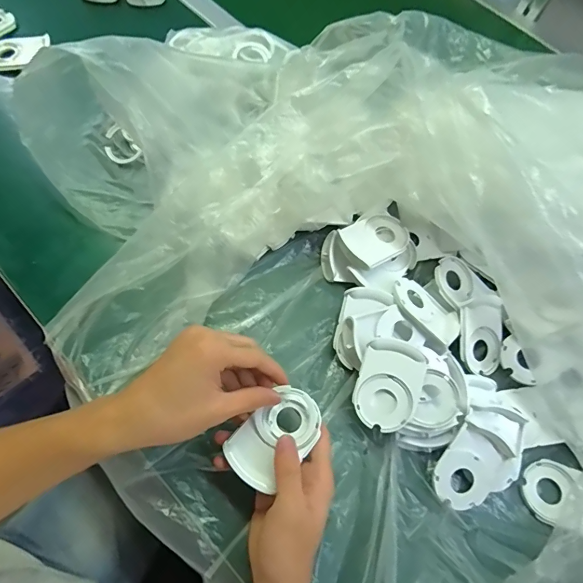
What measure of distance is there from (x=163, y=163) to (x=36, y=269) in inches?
6.91

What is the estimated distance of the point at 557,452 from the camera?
0.416 m

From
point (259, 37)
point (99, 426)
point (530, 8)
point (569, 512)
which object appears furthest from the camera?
point (530, 8)

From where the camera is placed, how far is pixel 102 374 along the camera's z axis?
1.210 ft

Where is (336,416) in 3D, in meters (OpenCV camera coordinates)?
(0.043, 0.121, 0.393)

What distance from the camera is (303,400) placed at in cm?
35.3

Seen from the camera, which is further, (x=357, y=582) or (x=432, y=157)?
(x=432, y=157)

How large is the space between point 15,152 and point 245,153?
0.301 metres

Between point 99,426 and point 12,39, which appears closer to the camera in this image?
point 99,426

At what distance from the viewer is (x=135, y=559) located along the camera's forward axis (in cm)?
48.8

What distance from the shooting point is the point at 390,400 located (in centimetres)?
38.3

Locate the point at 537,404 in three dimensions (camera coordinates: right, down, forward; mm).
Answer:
(254, 117, 425)

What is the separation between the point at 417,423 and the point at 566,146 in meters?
0.300

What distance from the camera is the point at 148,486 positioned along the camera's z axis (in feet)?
1.135

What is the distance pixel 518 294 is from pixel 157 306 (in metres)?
0.363

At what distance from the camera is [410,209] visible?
48.8 centimetres

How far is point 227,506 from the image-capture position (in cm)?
35.2

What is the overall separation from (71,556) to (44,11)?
78.0 cm

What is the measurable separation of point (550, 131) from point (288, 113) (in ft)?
0.847

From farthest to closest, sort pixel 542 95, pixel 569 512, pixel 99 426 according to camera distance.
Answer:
pixel 542 95, pixel 569 512, pixel 99 426

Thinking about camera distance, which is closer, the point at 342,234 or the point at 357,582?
the point at 357,582

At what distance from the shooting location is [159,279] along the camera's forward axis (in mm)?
392

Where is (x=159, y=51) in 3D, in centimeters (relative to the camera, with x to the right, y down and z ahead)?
(-15.7, -28.5, 48.9)
